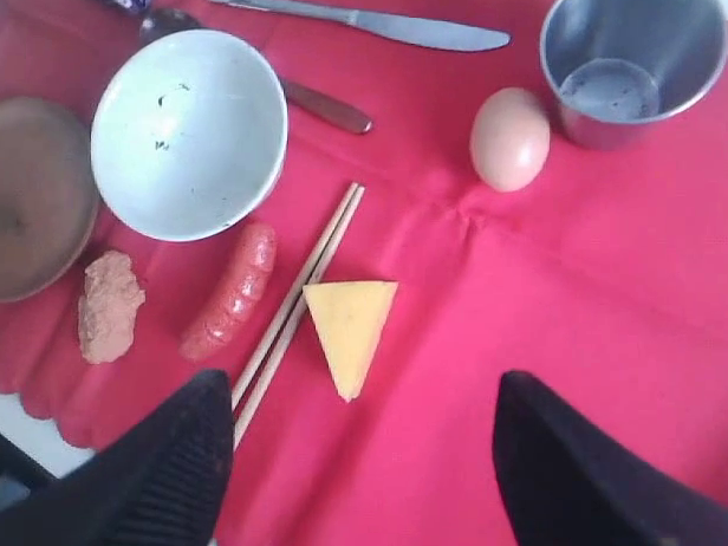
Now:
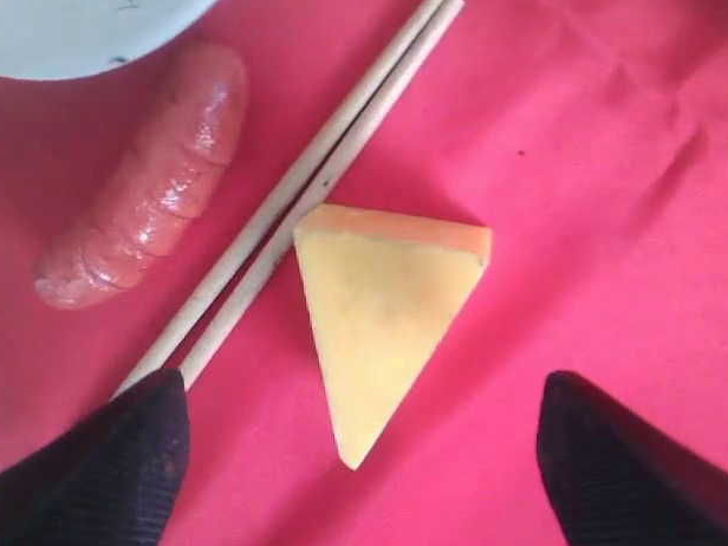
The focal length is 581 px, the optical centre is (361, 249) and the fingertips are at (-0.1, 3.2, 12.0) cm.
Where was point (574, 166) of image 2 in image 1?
[427, 246]
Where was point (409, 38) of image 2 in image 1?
[344, 206]
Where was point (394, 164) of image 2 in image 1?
[348, 261]
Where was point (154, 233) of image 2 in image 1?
[239, 309]
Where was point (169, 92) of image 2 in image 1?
[241, 243]
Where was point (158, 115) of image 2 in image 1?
[237, 253]
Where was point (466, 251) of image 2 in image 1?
[380, 280]
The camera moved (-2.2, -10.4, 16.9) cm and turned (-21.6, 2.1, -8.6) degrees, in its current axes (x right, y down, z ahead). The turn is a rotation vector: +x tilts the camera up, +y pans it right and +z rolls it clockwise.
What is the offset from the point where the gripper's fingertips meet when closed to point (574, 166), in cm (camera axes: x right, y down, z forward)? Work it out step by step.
In image 1: (427, 246)
Lens distortion: small
Without the rotation = (427, 246) rotated by (21.6, -2.1, 8.6) degrees = (426, 26)
Parallax in x = 426 - 574 = -148 px
Pixels from centre = 426 - 361 = 65 px
Depth = (focal length * move right - pixels from centre * move ahead) / parallax = (581 * (-2.2) - 65 * 16.9) / (-148) = (-1278.2 - 1098.5) / (-148) = -2376.7 / (-148) = 16.1 cm
Right of the camera = (x - centre x) * depth / focal length = (574 - 361) * 16.1 / 581 = 5.9 cm
Down from the camera = (y - centre y) * depth / focal length = (166 - 249) * 16.1 / 581 = -2.3 cm
Offset = (right, down, depth) - fingertips = (5.9, -2.3, 16.1) - (-0.1, 3.2, 12.0) = (6.0, -5.5, 4.1) cm
Between the fingers? no
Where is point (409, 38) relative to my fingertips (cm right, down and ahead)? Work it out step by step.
In image 1: (344, 206)
Lens distortion: small
Without the rotation = (344, 206) rotated by (21.6, -2.1, 8.6) degrees = (345, -36)
Parallax in y = -36 - 38 = -74 px
Pixels from centre = -36 - 249 = -285 px
Depth = (focal length * move down - pixels from centre * move ahead) / parallax = (581 * (-10.4) - (-285) * 16.9) / (-74) = (-6042.4 - (-4816.5)) / (-74) = -1225.9 / (-74) = 16.6 cm
Right of the camera = (x - centre x) * depth / focal length = (409 - 361) * 16.6 / 581 = 1.4 cm
Down from the camera = (y - centre y) * depth / focal length = (38 - 249) * 16.6 / 581 = -6.0 cm
Offset = (right, down, depth) - fingertips = (1.4, -6.0, 16.6) - (-0.1, 3.2, 12.0) = (1.5, -9.2, 4.6) cm
Between the fingers? no
